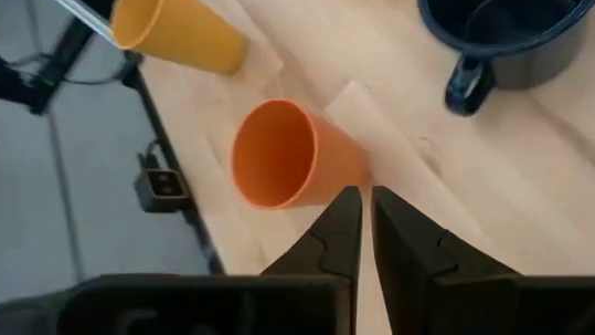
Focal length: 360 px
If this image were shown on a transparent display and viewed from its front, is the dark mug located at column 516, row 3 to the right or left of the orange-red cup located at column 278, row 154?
right
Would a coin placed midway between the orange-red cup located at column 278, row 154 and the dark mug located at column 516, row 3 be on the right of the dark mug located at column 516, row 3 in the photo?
no
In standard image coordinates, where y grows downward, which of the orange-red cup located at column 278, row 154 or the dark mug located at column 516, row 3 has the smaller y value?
the dark mug
